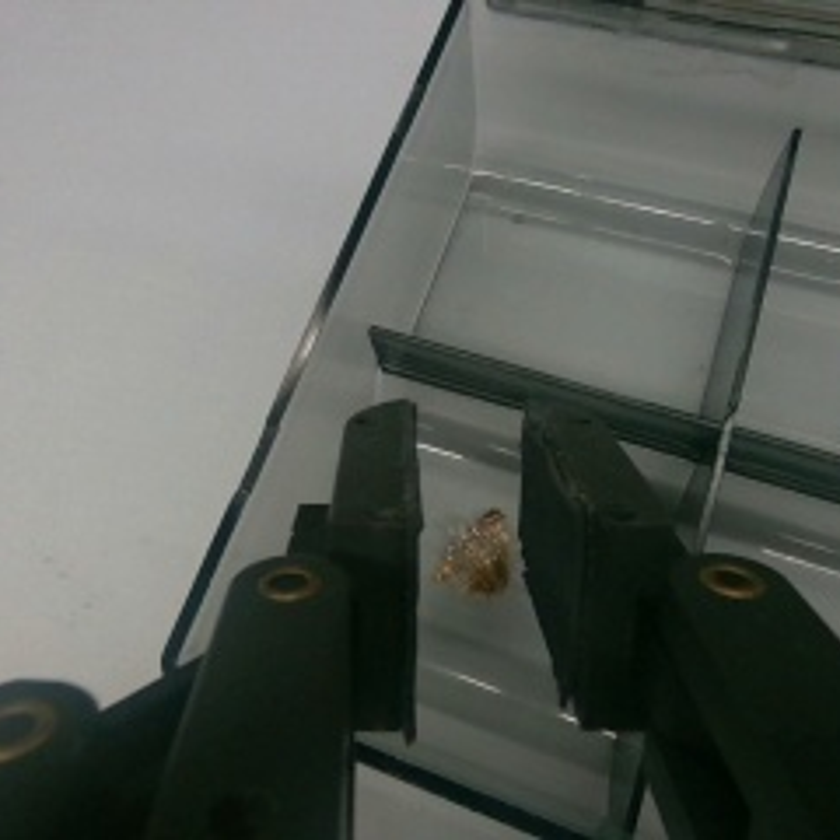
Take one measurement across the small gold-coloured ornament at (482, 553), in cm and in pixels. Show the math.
True span ≈ 1.5 cm
Edge pixels: (465, 590), (502, 514)
Span in pixels = √((502 − 465)² + (590 − 514)²) = 85 px
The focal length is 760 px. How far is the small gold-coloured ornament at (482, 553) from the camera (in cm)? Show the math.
Depth = focal length × true span / span in pixels = 760 × 1.5 / 85 = 13.4 cm
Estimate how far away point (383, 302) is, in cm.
13.8
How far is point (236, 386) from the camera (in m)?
0.16
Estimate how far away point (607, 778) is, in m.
0.12
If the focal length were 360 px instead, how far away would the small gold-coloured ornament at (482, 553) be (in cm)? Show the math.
Depth = focal length × true span / span in pixels = 360 × 1.5 / 85 = 6.4 cm
